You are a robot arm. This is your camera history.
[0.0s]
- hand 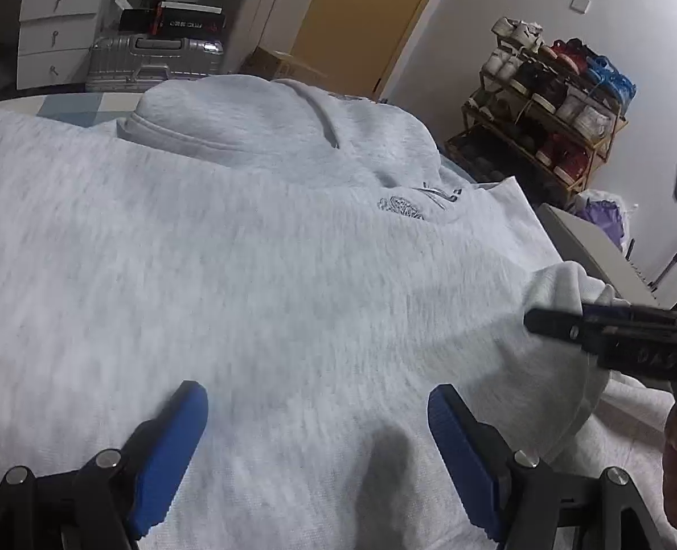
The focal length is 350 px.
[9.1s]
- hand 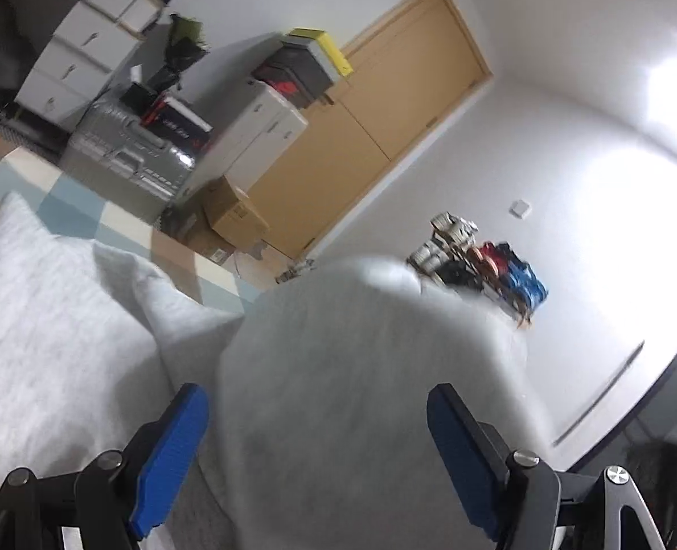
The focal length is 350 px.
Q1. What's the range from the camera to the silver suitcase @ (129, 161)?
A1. It's 99.1 cm away.

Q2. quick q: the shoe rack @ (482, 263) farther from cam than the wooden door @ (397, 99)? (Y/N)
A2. N.

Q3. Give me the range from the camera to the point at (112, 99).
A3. 93.6 cm, roughly.

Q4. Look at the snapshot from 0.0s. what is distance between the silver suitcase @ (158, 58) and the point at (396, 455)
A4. It's about 120.5 cm.

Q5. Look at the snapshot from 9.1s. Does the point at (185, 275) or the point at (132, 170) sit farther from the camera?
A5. My answer is the point at (132, 170).

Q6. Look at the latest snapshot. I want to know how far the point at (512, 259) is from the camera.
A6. 149.2 cm or so.

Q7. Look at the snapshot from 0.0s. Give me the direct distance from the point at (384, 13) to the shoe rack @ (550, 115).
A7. About 120.6 cm.

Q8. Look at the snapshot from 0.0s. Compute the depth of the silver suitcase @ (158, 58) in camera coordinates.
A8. The depth is 84.9 cm.

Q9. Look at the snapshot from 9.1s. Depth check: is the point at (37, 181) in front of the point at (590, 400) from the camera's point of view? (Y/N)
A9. Y.

